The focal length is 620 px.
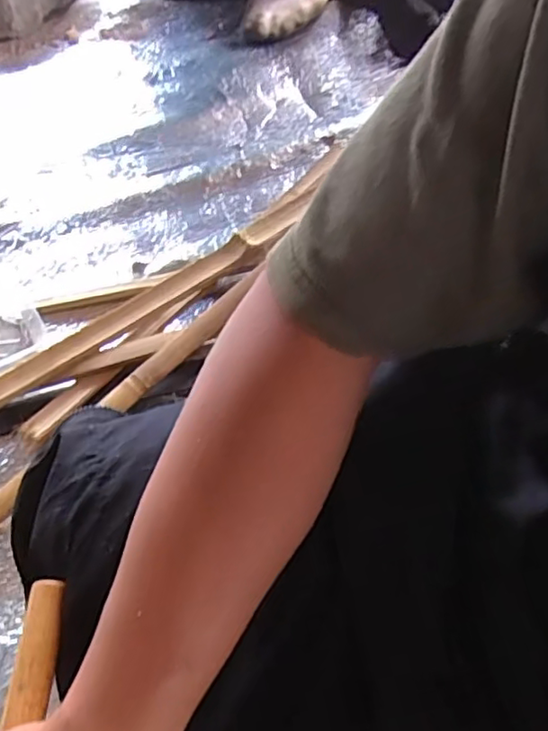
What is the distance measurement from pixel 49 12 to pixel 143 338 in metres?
0.595

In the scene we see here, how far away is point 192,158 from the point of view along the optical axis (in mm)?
764

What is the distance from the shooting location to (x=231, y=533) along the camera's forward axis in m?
0.291

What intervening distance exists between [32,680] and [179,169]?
59.3cm

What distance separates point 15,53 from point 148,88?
0.202 metres

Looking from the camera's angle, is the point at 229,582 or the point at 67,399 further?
the point at 67,399

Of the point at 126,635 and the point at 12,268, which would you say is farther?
the point at 12,268

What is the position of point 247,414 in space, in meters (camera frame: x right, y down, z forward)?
(-0.015, 0.025, 0.297)

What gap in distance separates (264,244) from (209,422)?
0.393 metres

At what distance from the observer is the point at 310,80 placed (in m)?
0.855

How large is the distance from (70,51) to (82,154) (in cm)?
21.4

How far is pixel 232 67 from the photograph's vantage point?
852mm

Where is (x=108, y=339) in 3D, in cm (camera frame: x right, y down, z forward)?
(-16.0, -2.2, 57.8)

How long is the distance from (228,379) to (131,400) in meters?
0.276

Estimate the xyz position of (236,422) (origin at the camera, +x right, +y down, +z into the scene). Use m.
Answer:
(-0.020, 0.028, 0.295)

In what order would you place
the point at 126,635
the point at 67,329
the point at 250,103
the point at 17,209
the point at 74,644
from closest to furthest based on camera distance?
the point at 126,635 < the point at 74,644 < the point at 67,329 < the point at 17,209 < the point at 250,103

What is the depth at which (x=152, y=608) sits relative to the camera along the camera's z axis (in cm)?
27.4

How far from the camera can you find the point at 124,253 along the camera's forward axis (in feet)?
2.236

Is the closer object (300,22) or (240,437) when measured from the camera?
(240,437)

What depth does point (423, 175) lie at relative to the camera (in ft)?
0.856

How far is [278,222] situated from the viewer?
67.4 cm

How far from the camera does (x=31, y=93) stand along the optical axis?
79.0 centimetres

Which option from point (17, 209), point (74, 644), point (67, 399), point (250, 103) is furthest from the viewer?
point (250, 103)
